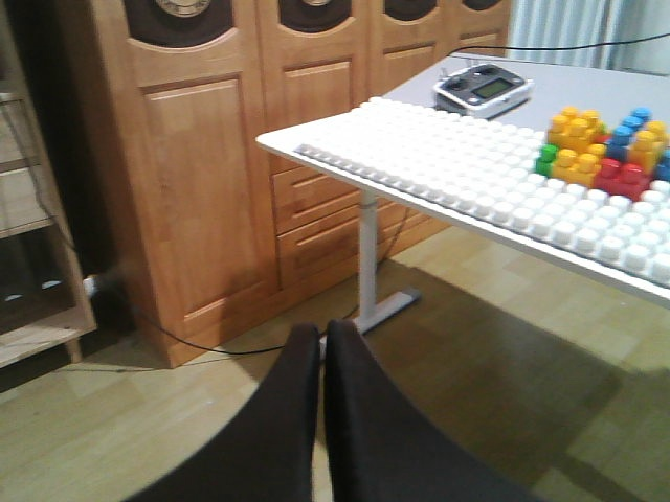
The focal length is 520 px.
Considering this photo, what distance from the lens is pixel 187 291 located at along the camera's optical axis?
1.422 meters

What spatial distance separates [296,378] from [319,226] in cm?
157.9

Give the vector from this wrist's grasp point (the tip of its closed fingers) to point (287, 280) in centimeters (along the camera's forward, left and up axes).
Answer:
(153.9, 11.8, -13.2)

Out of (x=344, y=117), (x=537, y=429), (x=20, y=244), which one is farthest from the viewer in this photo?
(x=20, y=244)

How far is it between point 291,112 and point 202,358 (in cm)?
75.4

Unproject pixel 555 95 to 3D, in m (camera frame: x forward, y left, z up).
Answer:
(1.066, -0.473, 0.277)

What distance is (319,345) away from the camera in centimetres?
10.3

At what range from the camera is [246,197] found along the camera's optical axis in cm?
143.8

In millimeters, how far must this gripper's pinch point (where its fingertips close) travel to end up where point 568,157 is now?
784

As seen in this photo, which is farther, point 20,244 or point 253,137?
point 20,244

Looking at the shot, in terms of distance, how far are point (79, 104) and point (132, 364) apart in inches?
28.92

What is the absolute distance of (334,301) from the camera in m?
1.739

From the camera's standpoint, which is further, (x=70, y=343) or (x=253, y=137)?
(x=70, y=343)

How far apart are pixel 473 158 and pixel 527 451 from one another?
72.9 cm

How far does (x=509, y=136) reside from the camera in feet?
3.111

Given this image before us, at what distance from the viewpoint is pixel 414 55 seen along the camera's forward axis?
5.526ft

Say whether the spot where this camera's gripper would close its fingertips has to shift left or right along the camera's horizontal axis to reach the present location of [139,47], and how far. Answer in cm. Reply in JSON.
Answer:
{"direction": "left", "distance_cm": 39.7}

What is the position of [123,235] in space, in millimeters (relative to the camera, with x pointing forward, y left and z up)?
(1381, 534, -14)

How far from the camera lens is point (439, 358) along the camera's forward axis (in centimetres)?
148.9

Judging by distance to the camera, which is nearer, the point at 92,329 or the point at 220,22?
the point at 220,22

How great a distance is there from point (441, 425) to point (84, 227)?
1185 mm

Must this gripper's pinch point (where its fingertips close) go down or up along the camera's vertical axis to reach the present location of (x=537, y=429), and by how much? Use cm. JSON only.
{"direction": "down", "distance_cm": 45.0}

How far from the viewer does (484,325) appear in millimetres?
1613

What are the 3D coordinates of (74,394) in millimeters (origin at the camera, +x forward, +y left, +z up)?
(1404, 671, -443)

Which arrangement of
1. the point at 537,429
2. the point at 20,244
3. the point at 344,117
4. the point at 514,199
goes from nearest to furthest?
the point at 514,199
the point at 344,117
the point at 537,429
the point at 20,244

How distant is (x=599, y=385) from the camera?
1385 millimetres

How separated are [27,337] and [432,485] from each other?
5.366 feet
